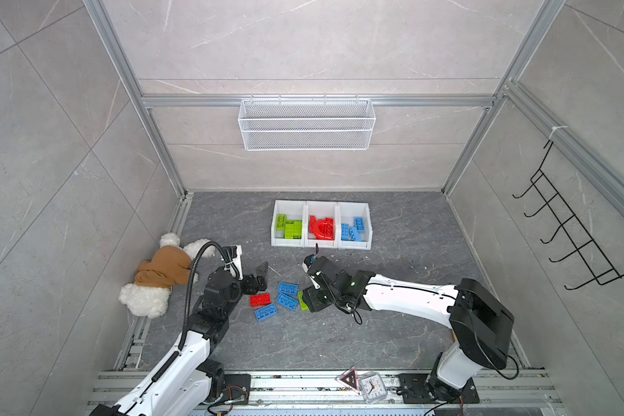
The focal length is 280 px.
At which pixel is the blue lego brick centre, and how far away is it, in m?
(284, 300), 0.892 m
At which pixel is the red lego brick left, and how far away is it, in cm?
(256, 300), 89.3 cm
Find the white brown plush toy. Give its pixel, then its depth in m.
(165, 271), 0.887 m
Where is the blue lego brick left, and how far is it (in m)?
(262, 314), 0.872 m
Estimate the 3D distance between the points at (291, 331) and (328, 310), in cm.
13.5
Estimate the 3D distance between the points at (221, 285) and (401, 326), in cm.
57.6
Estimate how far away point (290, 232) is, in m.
1.053
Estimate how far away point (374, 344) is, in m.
0.830
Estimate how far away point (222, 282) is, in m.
0.629
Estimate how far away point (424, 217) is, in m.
1.142
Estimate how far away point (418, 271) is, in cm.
98.3
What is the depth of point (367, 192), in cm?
122.7
